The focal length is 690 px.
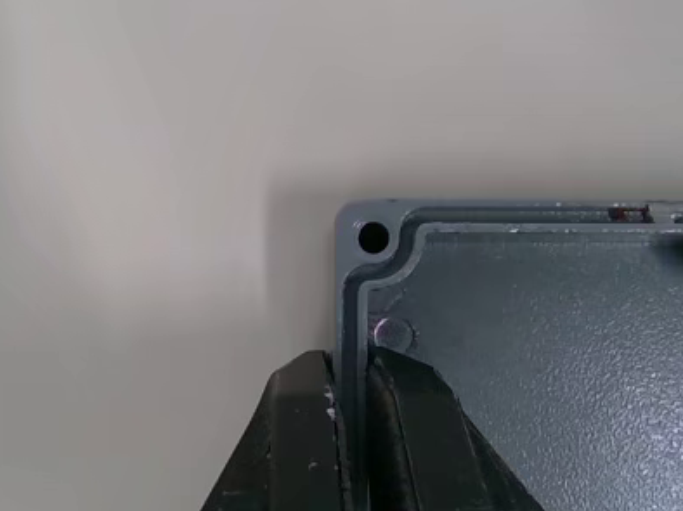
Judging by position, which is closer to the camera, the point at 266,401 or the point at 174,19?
the point at 266,401

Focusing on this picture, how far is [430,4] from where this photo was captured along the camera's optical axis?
0.107m

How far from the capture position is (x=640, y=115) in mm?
110

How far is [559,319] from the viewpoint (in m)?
0.102

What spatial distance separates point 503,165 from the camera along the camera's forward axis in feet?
0.348

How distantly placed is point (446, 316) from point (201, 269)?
0.121ft

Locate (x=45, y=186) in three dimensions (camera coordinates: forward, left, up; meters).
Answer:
(0.100, 0.044, 0.010)

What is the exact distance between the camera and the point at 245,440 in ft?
0.241

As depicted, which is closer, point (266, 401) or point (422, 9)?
point (266, 401)

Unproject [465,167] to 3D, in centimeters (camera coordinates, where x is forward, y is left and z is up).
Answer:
(10.6, -1.8, 1.3)

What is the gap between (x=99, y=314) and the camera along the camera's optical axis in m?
0.100

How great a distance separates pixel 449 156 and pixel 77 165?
0.183 feet

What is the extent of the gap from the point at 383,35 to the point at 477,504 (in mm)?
71

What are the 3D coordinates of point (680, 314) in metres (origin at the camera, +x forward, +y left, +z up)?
(0.104, -0.049, -0.009)

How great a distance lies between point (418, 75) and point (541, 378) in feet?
0.159

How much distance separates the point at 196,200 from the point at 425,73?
0.039 meters

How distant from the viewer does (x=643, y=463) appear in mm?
102

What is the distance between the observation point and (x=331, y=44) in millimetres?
105

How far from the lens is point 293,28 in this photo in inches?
4.10

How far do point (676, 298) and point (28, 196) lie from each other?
0.097 meters
